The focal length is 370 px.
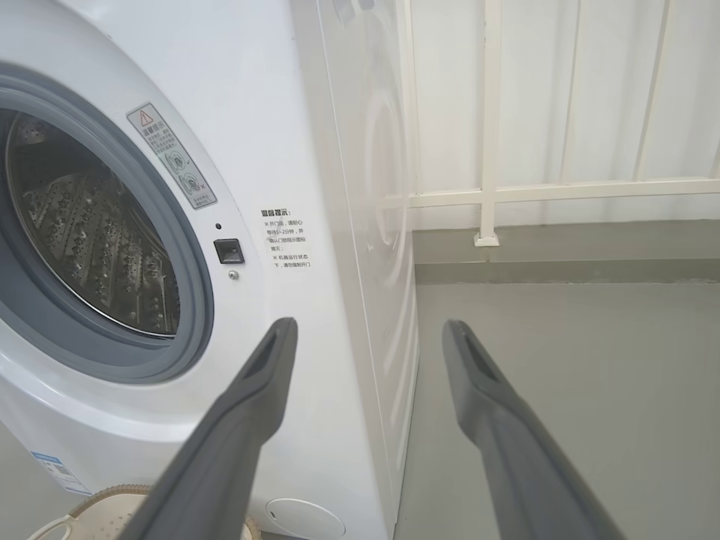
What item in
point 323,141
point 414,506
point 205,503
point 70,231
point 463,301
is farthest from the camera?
point 463,301

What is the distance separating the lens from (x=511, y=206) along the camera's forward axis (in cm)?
123.2

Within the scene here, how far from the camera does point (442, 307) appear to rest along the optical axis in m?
1.036

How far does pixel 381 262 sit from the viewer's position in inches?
16.70

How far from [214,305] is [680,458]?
0.727 m

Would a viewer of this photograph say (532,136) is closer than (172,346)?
No

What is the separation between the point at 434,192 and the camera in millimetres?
1187

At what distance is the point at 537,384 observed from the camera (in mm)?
740

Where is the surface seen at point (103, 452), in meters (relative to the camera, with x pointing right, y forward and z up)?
(-0.368, 0.501, -0.261)

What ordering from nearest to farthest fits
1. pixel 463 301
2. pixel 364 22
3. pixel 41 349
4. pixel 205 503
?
pixel 205 503 < pixel 364 22 < pixel 41 349 < pixel 463 301

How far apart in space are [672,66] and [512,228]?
56.1 centimetres

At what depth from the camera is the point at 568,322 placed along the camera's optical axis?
904 mm

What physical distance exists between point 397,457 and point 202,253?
15.35 inches

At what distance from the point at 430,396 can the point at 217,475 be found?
0.735 m

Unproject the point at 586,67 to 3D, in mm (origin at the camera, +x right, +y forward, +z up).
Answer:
(569, 963, 512)

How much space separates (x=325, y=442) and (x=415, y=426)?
1.150 feet

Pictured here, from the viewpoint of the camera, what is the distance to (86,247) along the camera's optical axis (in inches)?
25.71

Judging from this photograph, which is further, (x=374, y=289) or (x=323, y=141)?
(x=374, y=289)

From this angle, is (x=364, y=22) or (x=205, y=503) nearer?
(x=205, y=503)

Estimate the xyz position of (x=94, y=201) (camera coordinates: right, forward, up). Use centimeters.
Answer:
(-48.9, 68.3, 12.6)

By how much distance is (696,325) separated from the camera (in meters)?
0.826

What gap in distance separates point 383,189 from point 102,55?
0.278 m

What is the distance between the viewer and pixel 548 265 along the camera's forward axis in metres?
1.061
